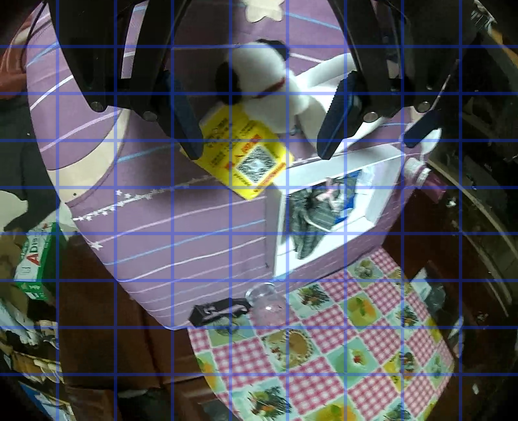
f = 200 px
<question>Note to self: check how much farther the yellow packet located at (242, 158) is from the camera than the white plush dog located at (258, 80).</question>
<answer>6.0 cm</answer>
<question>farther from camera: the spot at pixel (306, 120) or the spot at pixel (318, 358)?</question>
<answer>The spot at pixel (318, 358)</answer>
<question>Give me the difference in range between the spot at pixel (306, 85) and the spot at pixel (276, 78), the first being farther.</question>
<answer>3.9 cm</answer>
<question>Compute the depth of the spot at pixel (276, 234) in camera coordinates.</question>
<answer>26.2 cm</answer>
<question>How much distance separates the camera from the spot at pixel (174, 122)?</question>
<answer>7.6 cm</answer>
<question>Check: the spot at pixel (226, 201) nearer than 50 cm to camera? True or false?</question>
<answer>True</answer>
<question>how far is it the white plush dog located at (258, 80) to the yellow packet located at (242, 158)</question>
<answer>7.7 cm</answer>
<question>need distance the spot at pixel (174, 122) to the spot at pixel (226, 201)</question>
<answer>16.2 cm</answer>
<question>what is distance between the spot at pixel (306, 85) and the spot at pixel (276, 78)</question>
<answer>5.6 cm</answer>
